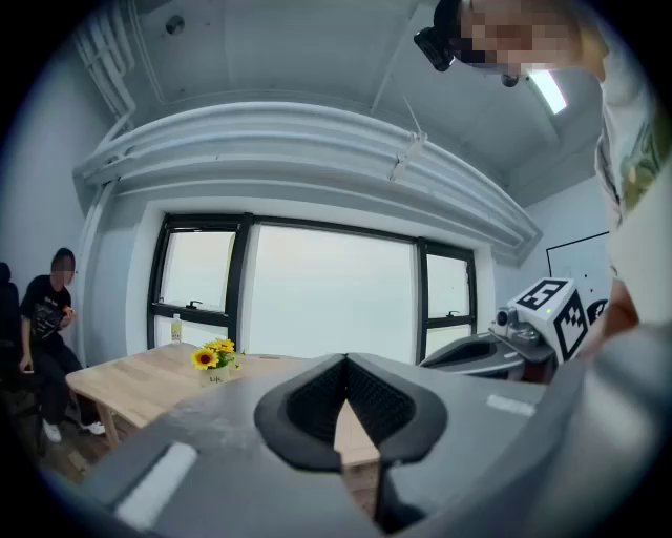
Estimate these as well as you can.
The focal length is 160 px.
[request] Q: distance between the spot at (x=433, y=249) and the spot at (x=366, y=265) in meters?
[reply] 0.76 meters.
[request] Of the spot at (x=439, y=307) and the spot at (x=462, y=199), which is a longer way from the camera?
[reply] The spot at (x=439, y=307).
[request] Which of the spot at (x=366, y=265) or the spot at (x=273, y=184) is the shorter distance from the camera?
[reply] The spot at (x=273, y=184).
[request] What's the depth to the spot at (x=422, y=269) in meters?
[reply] 1.44 meters.
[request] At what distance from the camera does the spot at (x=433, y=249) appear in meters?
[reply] 1.51 meters.
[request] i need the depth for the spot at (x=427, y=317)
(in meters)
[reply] 1.36 meters.
